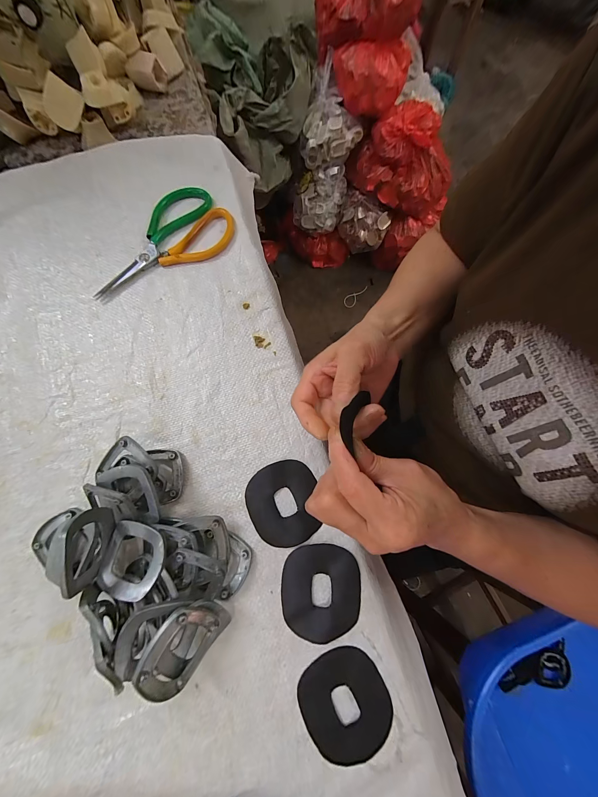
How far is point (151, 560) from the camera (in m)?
0.230
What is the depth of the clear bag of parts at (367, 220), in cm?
104.6
